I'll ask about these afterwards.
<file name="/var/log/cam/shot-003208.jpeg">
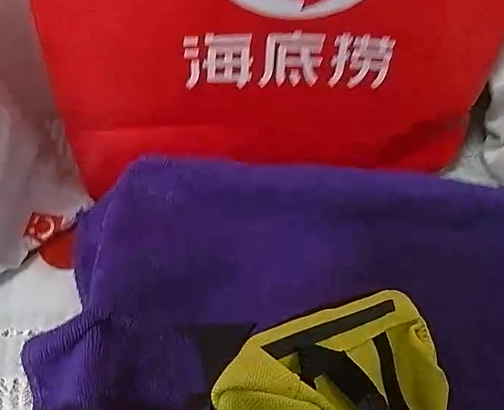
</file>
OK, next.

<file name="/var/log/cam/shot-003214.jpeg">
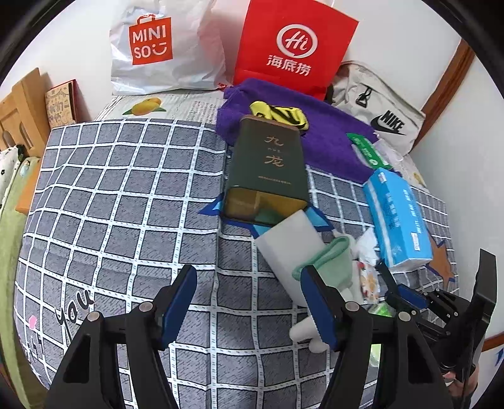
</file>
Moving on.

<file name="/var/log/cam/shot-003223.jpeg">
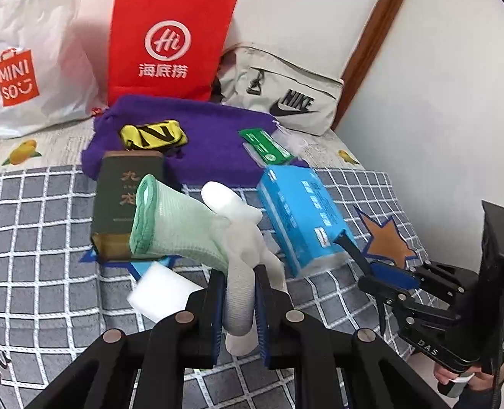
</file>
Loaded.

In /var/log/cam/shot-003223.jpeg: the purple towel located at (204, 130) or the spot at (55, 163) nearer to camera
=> spot at (55, 163)
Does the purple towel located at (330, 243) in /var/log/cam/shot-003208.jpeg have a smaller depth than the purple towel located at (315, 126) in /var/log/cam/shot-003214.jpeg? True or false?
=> true
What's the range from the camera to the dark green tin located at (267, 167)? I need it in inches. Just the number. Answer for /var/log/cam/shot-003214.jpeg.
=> 7.0
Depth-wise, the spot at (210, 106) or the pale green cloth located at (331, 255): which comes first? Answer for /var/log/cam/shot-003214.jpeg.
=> pale green cloth located at (331, 255)
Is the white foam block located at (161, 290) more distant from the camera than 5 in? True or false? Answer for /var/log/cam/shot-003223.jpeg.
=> true
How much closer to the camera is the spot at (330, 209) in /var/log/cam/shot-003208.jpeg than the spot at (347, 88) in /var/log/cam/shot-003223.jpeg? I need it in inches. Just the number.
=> 19.0
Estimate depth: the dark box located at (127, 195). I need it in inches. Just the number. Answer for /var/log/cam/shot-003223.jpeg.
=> 8.4
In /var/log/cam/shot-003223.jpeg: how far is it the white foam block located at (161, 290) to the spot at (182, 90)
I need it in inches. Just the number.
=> 16.1
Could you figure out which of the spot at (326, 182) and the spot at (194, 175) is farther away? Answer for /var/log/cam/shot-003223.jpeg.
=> spot at (326, 182)
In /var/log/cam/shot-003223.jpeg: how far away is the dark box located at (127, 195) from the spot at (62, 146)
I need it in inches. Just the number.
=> 9.1
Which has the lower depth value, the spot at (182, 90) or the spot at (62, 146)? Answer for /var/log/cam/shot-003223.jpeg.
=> spot at (62, 146)
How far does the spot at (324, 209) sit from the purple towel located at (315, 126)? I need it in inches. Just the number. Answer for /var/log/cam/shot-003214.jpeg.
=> 8.2
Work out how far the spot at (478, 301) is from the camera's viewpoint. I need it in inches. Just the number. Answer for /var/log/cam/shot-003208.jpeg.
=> 8.6
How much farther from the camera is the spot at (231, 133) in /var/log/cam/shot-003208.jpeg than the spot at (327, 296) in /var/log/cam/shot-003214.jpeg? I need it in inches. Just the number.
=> 6.0
